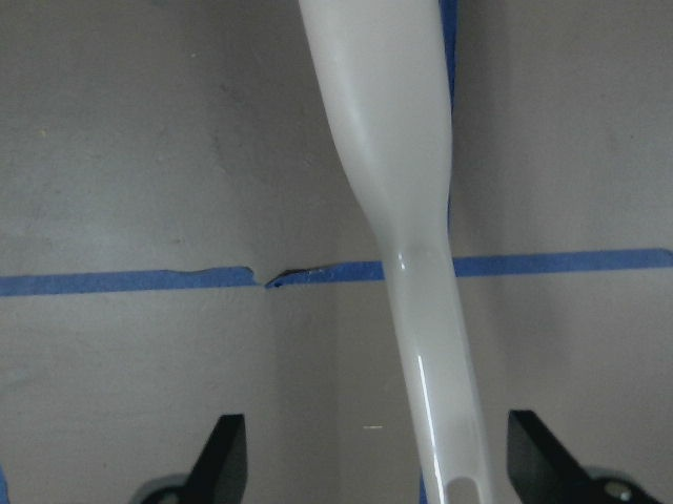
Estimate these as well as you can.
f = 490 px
Seen from the camera, the surface at column 444, row 111 lies at a depth of 150 mm.
Relative to the camera, the surface at column 413, row 217 sits at a depth of 152 mm.
The distance between the lens and the surface at column 18, row 242 is 215 mm.
Relative to the camera, the surface at column 485, row 403 sits at a depth of 250 mm.
